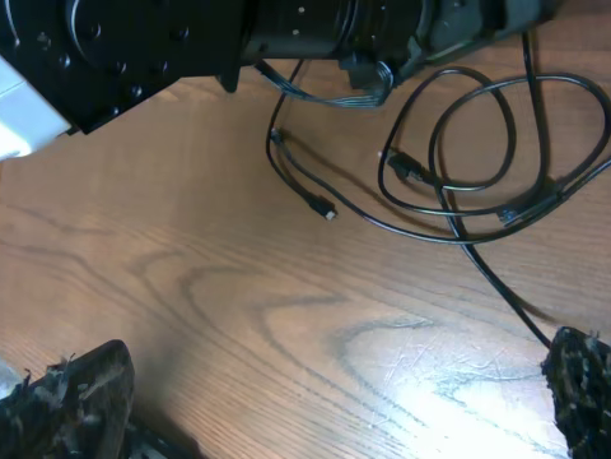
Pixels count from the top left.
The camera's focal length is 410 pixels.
Is the camera more than 70 centimetres away from the surface at <154, 239>? Format: JSON
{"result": false}
How far does the surface at <41, 212> sit from the surface at <54, 182> in cm? Format: JSON
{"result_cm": 5.8}
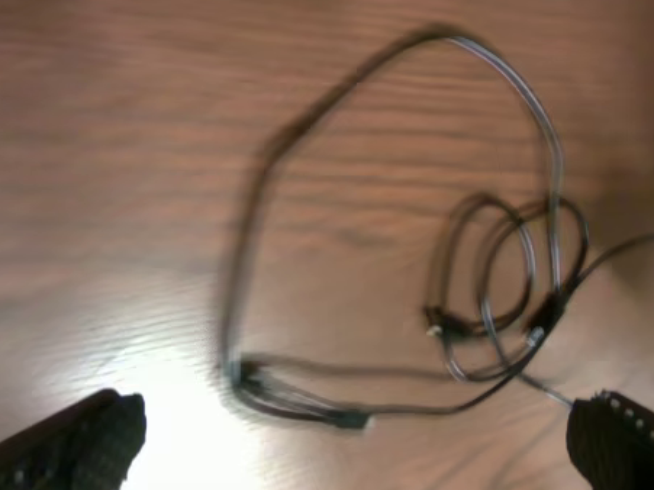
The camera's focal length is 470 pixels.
Is the camera more than 13 centimetres away from the surface at <87, 390>? Format: JSON
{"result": true}
How far does the surface at <164, 266> sit from the surface at <380, 460> in cm? Format: JSON
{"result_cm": 19.3}
